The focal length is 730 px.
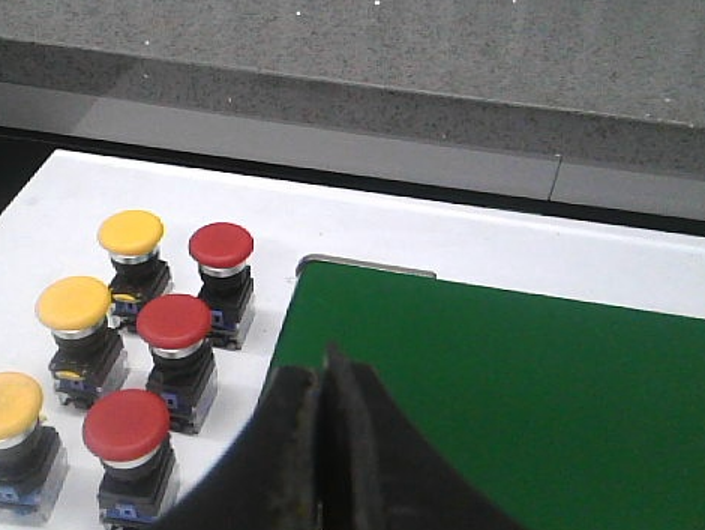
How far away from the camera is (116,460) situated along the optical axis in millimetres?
325

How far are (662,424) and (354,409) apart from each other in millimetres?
300

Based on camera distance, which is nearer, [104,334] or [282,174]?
[104,334]

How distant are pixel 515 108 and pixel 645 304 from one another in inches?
6.41

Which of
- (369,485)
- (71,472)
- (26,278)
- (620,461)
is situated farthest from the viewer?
(26,278)

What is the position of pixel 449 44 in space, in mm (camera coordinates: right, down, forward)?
(78, -177, 592)

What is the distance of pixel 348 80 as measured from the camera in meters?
0.539

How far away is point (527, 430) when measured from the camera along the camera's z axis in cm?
35.1

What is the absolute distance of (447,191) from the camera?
60.1 centimetres

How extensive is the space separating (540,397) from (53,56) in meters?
0.443

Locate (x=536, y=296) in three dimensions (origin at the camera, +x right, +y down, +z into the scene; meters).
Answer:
(0.102, 0.017, 0.417)

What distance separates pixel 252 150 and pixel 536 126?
0.738 feet

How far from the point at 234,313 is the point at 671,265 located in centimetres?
32.5

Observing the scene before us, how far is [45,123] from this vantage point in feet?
2.028

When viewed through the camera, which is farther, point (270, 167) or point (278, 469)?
point (270, 167)

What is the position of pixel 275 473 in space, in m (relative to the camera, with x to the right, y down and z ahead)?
(-0.009, 0.024, 0.084)

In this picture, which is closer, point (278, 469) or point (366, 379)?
point (278, 469)

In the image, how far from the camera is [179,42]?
569 millimetres

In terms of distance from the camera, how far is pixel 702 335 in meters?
0.403

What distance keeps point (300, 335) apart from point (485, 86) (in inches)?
10.26

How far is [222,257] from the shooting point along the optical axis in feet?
1.374

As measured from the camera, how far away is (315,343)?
0.383 metres

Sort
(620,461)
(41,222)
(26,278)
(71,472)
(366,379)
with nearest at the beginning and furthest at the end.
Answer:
(366,379)
(620,461)
(71,472)
(26,278)
(41,222)
